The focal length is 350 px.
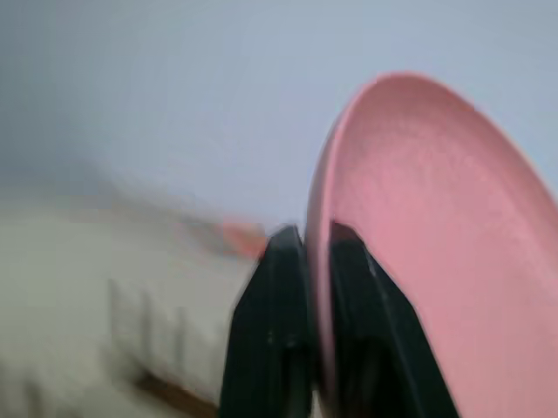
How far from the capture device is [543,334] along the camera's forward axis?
166 mm

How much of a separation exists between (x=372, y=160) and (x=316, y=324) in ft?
0.265

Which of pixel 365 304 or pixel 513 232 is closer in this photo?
pixel 365 304

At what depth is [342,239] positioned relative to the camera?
0.246ft

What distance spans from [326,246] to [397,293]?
17mm

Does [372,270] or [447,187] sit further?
[447,187]

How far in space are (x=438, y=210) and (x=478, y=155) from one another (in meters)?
0.050

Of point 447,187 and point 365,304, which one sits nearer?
point 365,304

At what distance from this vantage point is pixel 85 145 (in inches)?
33.30

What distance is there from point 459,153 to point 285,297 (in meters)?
0.149

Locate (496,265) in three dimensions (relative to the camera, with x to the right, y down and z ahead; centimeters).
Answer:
(11.3, 2.9, 17.2)

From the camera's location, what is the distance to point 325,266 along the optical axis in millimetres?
71

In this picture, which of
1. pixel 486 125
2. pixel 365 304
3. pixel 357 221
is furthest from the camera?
pixel 486 125

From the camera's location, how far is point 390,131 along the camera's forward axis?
139 mm

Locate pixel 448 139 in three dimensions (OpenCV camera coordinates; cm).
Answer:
(8.6, -3.4, 16.8)

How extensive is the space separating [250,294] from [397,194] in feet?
0.314

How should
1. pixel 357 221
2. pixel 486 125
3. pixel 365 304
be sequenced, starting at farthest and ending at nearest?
pixel 486 125 → pixel 357 221 → pixel 365 304

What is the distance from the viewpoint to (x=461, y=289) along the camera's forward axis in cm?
15.1

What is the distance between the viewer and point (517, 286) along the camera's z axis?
175mm

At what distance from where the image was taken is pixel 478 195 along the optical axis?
17.9 cm

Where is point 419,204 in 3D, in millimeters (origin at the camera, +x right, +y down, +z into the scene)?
(63, -2, 149)

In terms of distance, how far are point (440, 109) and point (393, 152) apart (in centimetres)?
4.1

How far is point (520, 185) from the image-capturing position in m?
0.191
